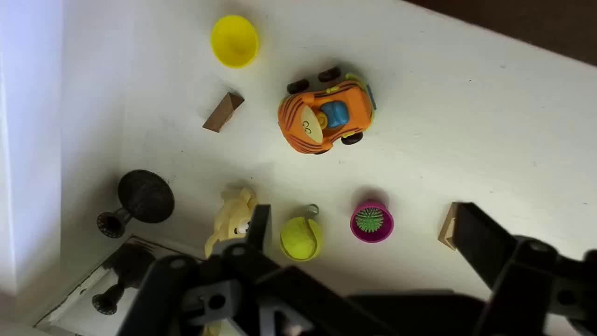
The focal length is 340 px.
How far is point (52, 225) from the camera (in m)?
0.422
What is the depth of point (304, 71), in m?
0.440
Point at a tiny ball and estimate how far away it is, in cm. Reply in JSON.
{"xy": [369, 220], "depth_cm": 49.1}
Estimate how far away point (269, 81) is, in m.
0.453
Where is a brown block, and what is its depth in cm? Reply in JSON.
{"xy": [224, 112], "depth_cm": 46.5}
